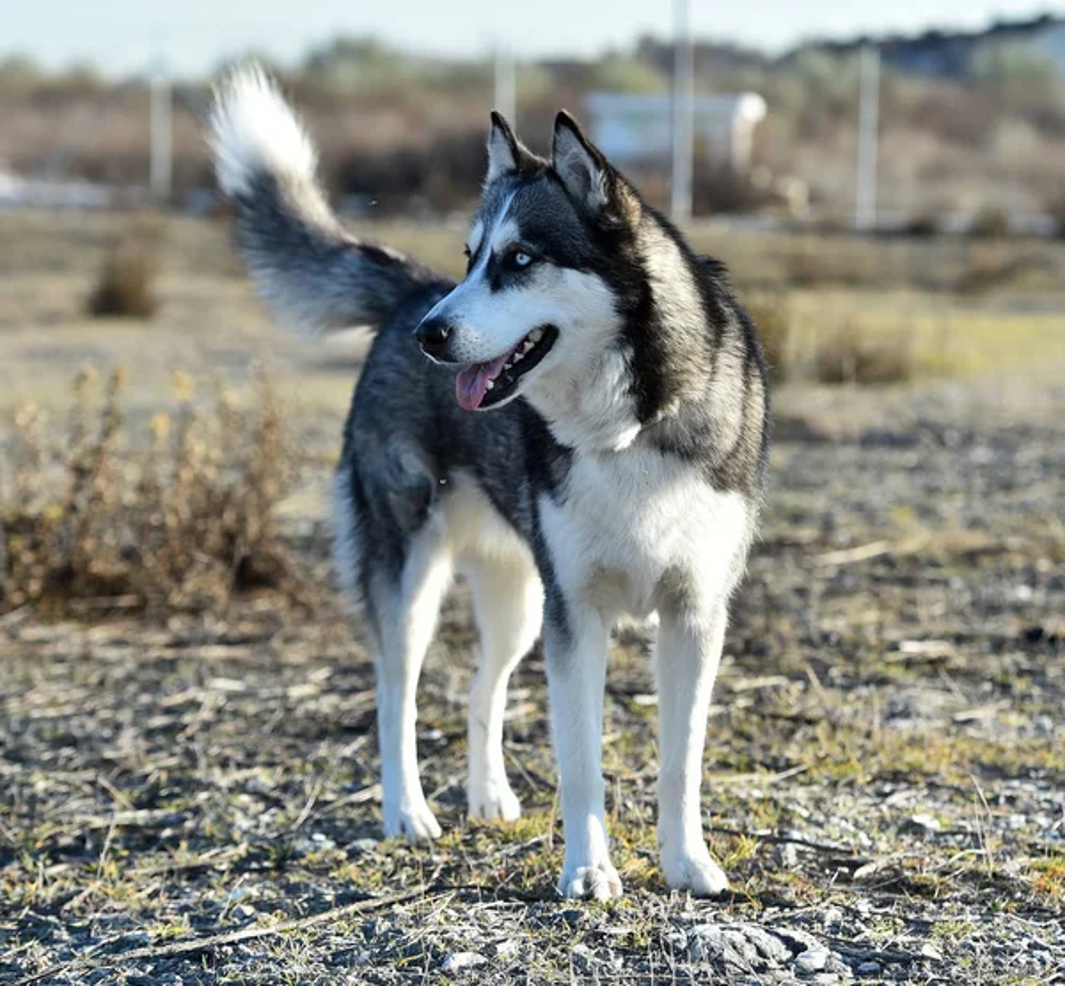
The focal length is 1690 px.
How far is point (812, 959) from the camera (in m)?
3.68
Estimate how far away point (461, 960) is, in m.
3.69
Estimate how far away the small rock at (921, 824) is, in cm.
458.2
